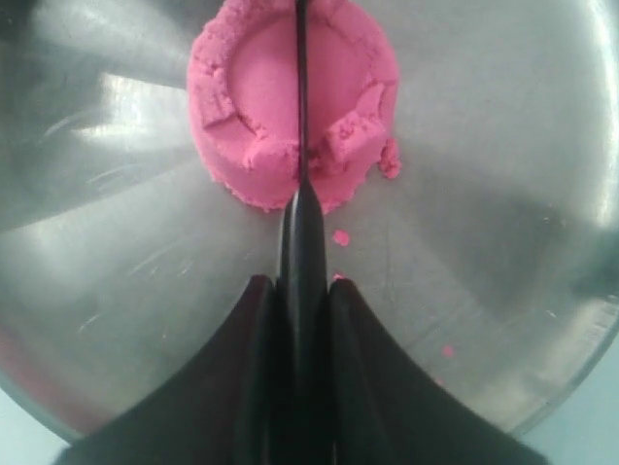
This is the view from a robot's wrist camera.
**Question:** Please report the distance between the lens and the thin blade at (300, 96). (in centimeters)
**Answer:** 13.7

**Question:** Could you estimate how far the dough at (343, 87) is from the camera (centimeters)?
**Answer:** 14.0

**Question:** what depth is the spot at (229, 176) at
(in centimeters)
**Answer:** 14.3

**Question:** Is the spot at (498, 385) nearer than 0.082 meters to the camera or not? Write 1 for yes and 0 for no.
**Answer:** 0

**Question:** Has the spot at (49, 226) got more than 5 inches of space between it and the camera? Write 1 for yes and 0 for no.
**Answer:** 1

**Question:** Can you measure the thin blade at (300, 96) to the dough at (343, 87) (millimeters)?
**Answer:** 13

